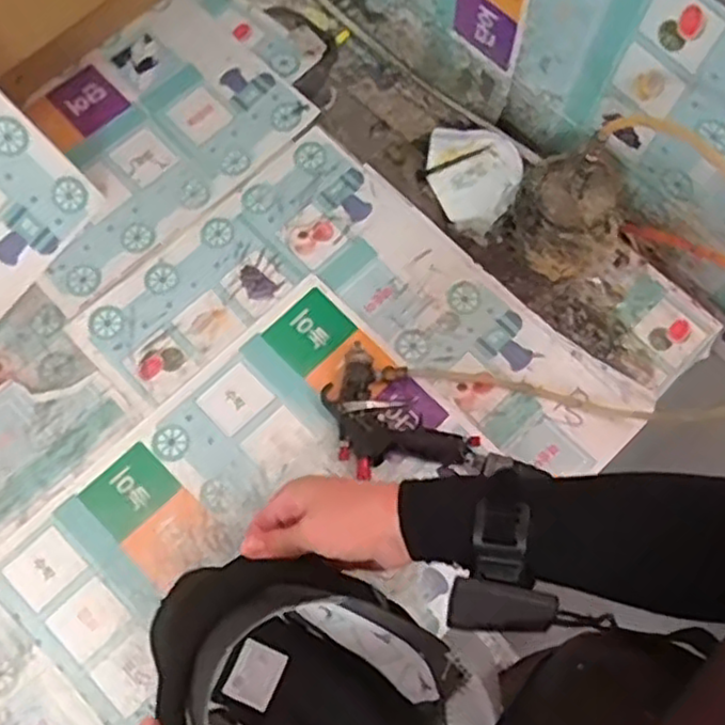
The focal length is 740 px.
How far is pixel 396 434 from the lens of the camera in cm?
78.8

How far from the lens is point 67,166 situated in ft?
2.892

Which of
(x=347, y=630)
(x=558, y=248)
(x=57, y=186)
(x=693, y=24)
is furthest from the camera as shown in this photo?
(x=57, y=186)

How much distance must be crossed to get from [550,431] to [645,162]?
307mm

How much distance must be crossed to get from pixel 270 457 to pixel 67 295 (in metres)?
0.312

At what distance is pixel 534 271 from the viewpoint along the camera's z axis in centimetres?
85.4

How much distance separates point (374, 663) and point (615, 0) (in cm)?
61.7

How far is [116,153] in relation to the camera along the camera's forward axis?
3.086 feet

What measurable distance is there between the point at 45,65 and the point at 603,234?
0.707 meters

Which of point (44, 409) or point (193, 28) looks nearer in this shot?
point (44, 409)

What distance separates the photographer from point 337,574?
0.556 metres

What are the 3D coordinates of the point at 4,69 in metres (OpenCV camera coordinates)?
(-0.415, -0.339, 0.912)

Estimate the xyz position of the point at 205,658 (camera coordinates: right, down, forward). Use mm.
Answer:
(-101, 192, 473)

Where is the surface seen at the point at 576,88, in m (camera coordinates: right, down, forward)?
(0.229, -0.292, 0.795)

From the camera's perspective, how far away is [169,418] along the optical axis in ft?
2.688

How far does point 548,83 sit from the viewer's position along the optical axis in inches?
32.30

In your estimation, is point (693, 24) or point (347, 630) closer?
point (347, 630)

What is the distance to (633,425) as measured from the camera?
77.8 centimetres

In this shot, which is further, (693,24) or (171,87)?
(171,87)

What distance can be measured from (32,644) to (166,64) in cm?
70.8

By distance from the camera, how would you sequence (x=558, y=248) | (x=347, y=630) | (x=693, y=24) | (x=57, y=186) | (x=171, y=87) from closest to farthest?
(x=347, y=630) < (x=693, y=24) < (x=558, y=248) < (x=57, y=186) < (x=171, y=87)

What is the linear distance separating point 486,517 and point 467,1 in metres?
0.615

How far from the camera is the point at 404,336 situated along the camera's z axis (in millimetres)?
844
